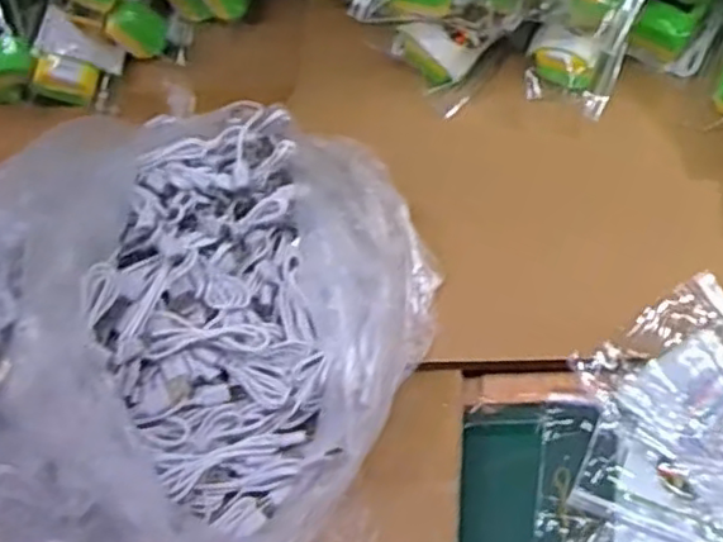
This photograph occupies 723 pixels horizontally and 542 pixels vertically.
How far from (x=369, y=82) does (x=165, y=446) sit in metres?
0.310

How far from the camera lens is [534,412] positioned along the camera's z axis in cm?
49.3

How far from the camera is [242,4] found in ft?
2.314

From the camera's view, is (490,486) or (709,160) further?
(709,160)

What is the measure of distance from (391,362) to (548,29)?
286 millimetres

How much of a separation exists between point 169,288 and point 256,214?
76mm

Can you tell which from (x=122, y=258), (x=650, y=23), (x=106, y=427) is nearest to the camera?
(x=106, y=427)

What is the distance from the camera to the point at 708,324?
0.466m

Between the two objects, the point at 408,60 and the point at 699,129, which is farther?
the point at 408,60

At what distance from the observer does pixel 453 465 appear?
18.70 inches

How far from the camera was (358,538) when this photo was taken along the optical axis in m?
0.460

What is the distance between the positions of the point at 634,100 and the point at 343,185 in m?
0.224

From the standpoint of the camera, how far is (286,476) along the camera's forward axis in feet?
1.607

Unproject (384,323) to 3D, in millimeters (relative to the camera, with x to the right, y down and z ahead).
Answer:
(15, 33, 504)

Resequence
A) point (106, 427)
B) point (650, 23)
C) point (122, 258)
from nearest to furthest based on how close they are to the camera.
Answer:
point (106, 427) < point (122, 258) < point (650, 23)

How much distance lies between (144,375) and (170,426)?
33 mm

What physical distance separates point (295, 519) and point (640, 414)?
0.681 feet

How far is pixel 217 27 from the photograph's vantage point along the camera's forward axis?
73.8 cm

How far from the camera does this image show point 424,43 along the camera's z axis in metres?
0.599

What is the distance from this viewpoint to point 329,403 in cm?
48.5

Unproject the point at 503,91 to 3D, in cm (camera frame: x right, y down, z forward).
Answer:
(10.6, -13.4, 59.3)

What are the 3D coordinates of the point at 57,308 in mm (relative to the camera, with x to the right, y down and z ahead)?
(-157, 20, 462)

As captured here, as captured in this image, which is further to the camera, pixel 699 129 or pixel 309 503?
pixel 699 129
